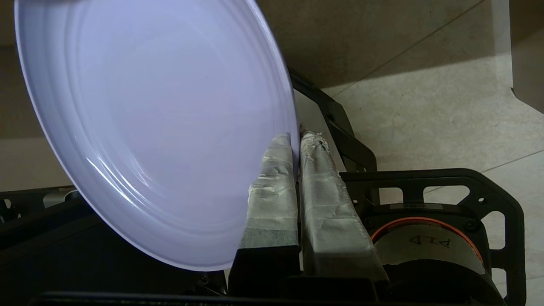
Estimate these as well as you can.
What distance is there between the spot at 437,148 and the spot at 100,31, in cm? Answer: 67.7 centimeters
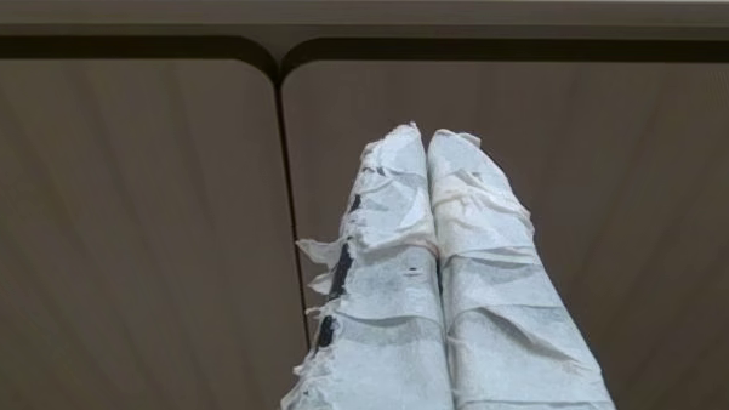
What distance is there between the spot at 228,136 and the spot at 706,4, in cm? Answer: 24.3 centimeters
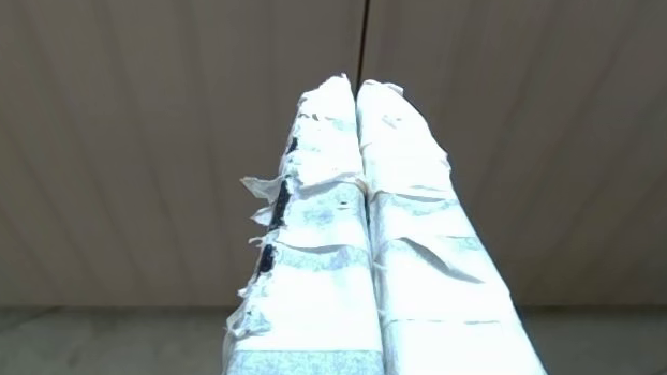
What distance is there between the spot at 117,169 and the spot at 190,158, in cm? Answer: 6.0 centimeters
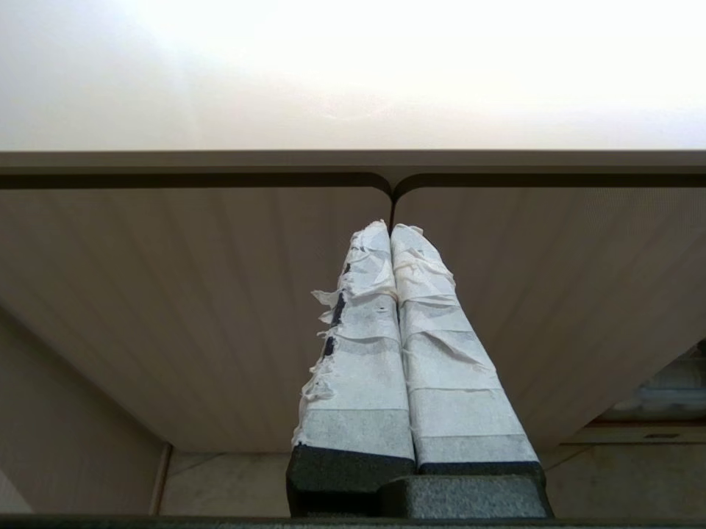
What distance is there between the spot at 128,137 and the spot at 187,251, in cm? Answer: 12.3 centimeters
